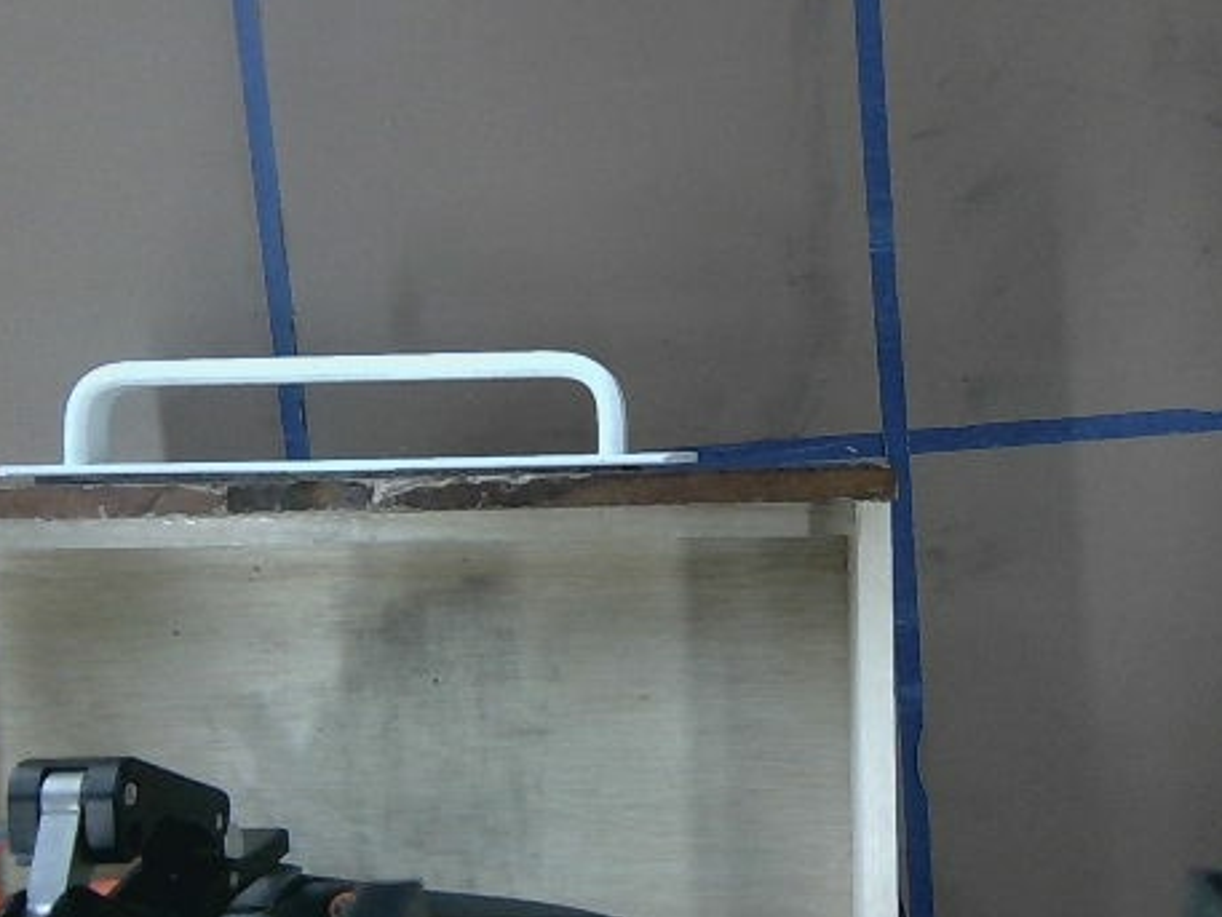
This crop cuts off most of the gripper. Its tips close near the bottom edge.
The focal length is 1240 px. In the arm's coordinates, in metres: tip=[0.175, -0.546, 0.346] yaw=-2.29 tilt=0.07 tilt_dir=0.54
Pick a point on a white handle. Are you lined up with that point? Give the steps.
White handle: pixel (100, 386)
Spot straight below the gripper: (790, 575)
Error right in the picture ≈ -0.205 m
Error up in the picture ≈ 0.064 m
Picture right, in the arm's axes = (cos(yaw), sin(yaw)) = (cos(-2.29), sin(-2.29)) = (-0.659, -0.752)
Picture up, in the arm's axes = (-sin(yaw), cos(yaw)) = (0.752, -0.659)
Move = error right · picture right + error up · picture up = -0.205 · (-0.659, -0.752) + 0.064 · (0.752, -0.659) = (0.183, 0.112) m
New position = tip + move = (0.175, -0.546) + (0.183, 0.112) = (0.358, -0.434) m
Length of the move = √(0.183² + 0.112²) = 0.215 m
Lined up (within 0.02 m)? 0.215 ≥ 0.02, so no
